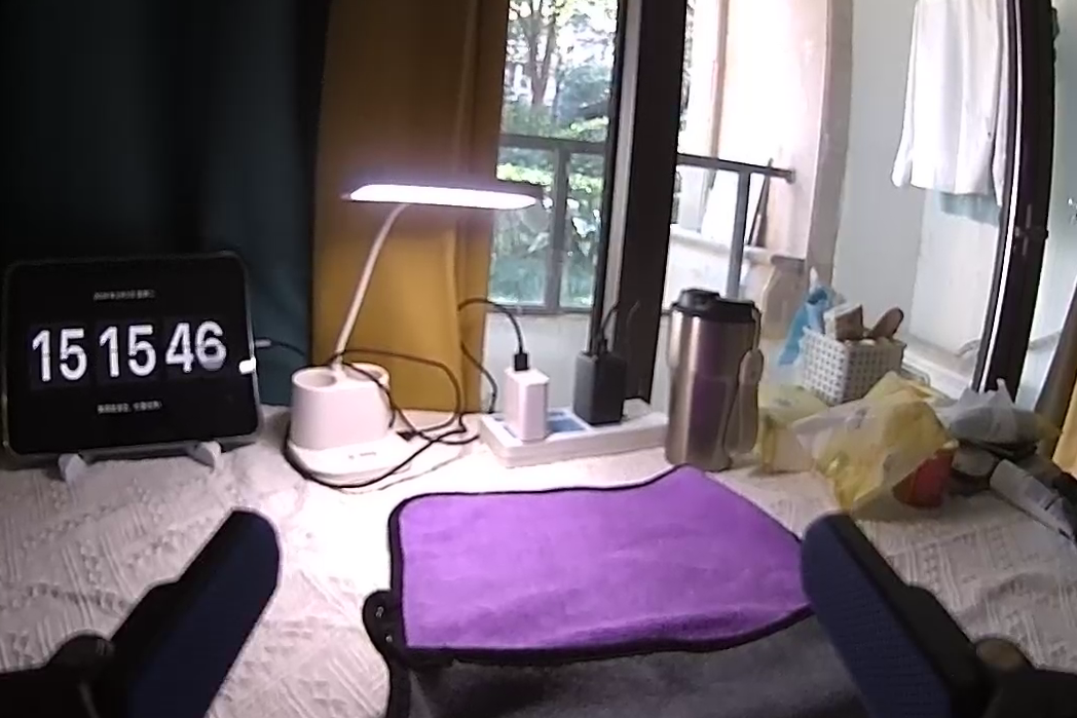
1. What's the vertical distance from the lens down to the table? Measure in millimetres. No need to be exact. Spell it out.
two hundred fifty-seven millimetres
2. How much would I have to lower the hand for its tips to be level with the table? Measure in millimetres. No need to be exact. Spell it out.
one hundred eighty-eight millimetres
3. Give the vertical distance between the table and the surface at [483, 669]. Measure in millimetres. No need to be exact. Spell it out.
thirty-one millimetres
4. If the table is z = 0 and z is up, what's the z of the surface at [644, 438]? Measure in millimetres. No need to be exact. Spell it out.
zero millimetres
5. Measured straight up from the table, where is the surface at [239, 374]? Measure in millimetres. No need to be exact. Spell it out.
sixty-one millimetres
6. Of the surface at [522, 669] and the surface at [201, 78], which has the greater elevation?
the surface at [201, 78]
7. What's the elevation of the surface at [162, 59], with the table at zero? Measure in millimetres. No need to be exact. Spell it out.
three hundred fifty-four millimetres
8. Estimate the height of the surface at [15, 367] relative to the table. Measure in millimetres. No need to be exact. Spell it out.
eighty-eight millimetres
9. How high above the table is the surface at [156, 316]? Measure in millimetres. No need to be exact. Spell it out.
one hundred fifteen millimetres
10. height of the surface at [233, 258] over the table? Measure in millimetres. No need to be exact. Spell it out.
one hundred sixty millimetres
